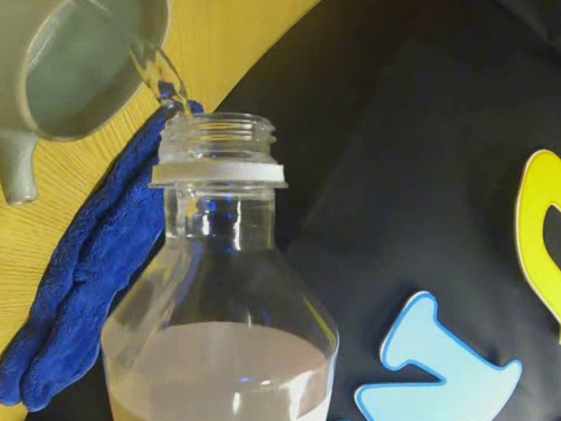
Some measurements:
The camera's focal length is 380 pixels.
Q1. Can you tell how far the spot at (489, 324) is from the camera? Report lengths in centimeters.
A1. The range from the camera to the spot at (489, 324) is 48.7 centimeters.

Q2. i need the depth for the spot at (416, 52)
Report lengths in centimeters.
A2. From the viewpoint of this photo, the spot at (416, 52) is 52.2 centimeters away.

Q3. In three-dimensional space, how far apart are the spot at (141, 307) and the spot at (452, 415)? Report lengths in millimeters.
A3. The distance separating the spot at (141, 307) and the spot at (452, 415) is roughly 591 millimeters.

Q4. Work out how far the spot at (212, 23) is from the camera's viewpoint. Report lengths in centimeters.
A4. The camera sees the spot at (212, 23) at a depth of 31.7 centimeters.

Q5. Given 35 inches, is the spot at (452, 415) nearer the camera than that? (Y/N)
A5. Y

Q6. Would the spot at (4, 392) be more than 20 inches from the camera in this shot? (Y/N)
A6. N

